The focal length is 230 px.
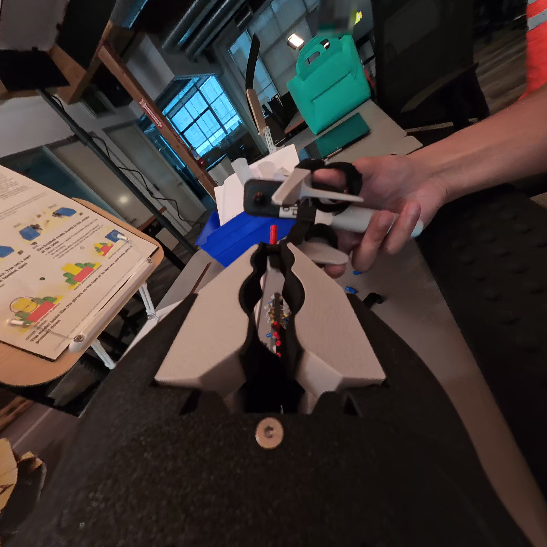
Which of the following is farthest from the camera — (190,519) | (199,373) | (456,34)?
(456,34)

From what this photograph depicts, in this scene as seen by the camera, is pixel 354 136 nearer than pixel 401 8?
Yes

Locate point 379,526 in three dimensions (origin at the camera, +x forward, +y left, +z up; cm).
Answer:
(3.8, -1.8, -4.2)

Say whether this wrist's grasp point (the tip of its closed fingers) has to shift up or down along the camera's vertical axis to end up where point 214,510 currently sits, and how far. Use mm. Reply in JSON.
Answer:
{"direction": "down", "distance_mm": 55}

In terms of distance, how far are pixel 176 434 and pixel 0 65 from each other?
36.13 inches

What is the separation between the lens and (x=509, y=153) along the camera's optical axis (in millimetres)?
209

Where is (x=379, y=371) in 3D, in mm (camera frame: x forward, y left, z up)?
(66, -31, -28)

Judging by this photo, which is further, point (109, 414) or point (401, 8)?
point (401, 8)

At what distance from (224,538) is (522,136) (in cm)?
32.8

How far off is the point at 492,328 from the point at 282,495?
0.645 ft

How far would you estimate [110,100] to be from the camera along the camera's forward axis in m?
4.608

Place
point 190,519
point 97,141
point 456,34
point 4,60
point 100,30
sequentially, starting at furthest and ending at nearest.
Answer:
point 97,141 → point 456,34 → point 100,30 → point 4,60 → point 190,519

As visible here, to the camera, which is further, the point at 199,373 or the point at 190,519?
the point at 199,373

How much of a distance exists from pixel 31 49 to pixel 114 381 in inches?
38.29

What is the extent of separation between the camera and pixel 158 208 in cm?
488.1

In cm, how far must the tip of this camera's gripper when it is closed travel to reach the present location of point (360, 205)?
14.3

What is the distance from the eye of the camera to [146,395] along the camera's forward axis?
0.198 feet

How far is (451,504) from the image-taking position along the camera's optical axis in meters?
0.041

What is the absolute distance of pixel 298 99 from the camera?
109.2 cm

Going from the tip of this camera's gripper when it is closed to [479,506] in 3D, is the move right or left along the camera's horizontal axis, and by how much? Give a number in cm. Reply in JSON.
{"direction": "right", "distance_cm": 3.9}

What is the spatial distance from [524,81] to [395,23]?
5.359ft

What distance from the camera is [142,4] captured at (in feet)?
8.769

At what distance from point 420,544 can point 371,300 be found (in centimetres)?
23.6

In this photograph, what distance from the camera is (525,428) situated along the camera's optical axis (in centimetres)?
12.7

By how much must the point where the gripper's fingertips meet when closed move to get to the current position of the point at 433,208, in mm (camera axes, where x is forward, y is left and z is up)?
(77, -160, 50)

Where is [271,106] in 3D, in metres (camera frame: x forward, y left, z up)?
(3.676, 0.030, 2.667)

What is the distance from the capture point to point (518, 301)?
0.165 meters
